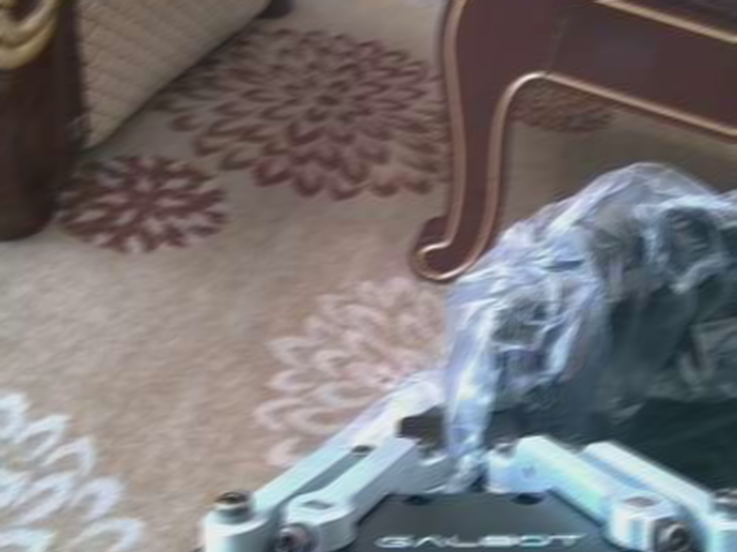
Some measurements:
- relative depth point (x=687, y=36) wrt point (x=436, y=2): -102.8 centimeters.
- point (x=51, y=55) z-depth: 79.6 centimeters.
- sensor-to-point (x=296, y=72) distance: 133.4 centimeters.
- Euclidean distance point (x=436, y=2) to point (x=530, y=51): 105.6 centimeters.
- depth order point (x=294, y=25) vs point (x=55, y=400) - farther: Point (x=294, y=25).
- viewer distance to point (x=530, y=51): 75.0 centimeters.
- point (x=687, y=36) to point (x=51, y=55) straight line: 65.0 centimeters.
